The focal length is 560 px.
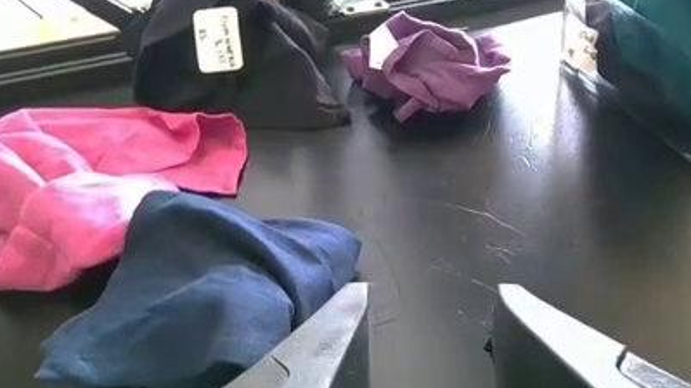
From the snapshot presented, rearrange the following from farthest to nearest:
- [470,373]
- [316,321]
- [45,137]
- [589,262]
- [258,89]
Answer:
1. [258,89]
2. [45,137]
3. [589,262]
4. [470,373]
5. [316,321]

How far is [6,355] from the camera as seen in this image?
0.329m

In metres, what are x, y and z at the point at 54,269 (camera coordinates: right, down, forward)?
(-0.171, 0.045, 0.340)

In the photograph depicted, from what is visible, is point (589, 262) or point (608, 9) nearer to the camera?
point (589, 262)

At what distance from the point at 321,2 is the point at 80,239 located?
0.346 metres

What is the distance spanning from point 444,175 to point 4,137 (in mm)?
320

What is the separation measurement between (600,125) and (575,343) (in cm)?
43.2

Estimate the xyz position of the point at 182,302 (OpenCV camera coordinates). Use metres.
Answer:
(-0.069, 0.046, 0.244)

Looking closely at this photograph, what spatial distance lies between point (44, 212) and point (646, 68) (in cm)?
43.1

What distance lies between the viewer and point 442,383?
0.294 m

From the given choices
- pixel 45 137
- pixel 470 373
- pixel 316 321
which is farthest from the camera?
pixel 45 137

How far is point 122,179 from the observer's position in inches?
14.55

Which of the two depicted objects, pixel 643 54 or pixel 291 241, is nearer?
pixel 291 241

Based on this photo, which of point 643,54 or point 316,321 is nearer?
point 316,321

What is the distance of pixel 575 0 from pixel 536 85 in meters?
0.081

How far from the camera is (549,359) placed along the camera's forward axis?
0.242 feet

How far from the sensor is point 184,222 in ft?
0.980

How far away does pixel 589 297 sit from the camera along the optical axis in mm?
328

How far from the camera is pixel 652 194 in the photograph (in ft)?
1.289

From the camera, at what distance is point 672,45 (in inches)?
15.21

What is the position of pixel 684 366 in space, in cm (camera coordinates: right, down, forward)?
(18.4, 9.3, 28.9)

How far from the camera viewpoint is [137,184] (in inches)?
14.56

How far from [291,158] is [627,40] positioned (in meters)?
0.282
